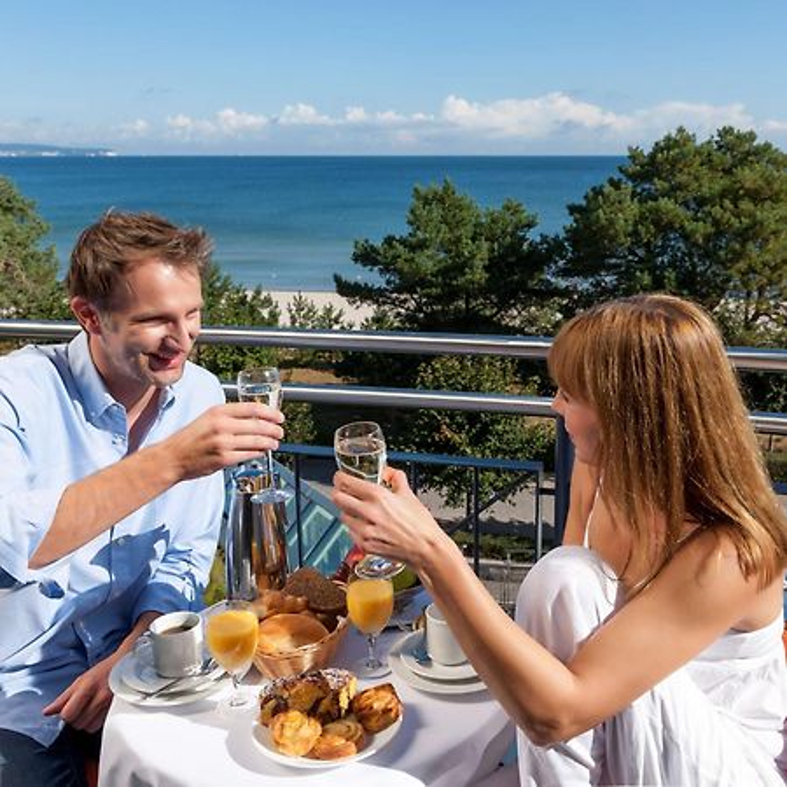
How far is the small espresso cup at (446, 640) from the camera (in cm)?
150.8
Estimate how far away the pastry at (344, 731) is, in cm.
132.8
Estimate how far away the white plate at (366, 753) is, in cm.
132.1
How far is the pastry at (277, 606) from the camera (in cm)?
157.9
